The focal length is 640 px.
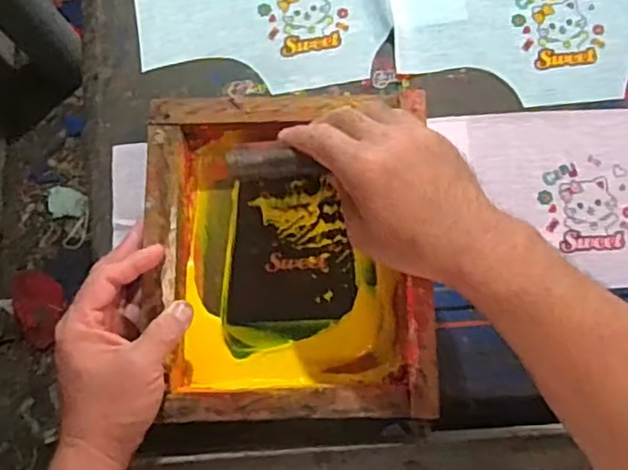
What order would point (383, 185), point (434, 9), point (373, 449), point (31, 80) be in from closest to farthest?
point (383, 185), point (373, 449), point (434, 9), point (31, 80)

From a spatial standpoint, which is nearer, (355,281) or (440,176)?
(440,176)

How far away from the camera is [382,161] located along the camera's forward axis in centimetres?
40.5

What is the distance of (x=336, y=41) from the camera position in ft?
1.891

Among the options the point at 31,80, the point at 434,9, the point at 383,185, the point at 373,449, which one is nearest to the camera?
the point at 383,185

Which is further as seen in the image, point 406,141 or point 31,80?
point 31,80

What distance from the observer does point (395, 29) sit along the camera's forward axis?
567 millimetres

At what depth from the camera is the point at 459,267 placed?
40.3 cm

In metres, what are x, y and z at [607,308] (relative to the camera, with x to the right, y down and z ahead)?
(0.177, 0.044, 0.387)

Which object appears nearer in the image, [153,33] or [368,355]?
[368,355]

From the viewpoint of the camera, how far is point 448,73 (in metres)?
0.570

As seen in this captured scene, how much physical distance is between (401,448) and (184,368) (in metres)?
0.189

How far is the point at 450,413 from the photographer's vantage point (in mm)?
540

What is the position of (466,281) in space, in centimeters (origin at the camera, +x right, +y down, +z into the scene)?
(9.6, 2.9, 40.4)

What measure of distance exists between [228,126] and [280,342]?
0.603 ft

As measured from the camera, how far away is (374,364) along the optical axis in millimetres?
526

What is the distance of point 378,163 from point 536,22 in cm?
27.7

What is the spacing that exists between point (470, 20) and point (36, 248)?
133.4 cm

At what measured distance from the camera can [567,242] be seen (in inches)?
21.42

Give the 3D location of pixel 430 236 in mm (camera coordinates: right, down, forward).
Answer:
(73, 1, 404)

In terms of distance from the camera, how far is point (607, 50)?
57.0 cm

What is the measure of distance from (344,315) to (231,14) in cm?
29.1

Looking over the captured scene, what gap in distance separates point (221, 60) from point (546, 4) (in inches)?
11.70
